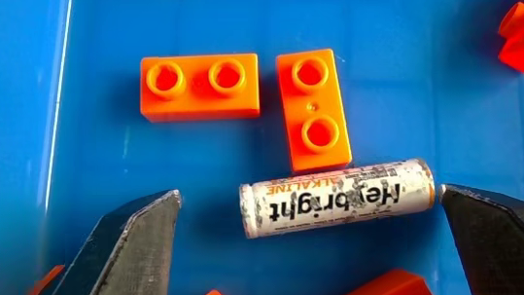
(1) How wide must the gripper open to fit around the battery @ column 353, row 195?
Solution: Around 1.3 cm, I'd say.
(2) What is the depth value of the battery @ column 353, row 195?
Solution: 9.2 cm or so.
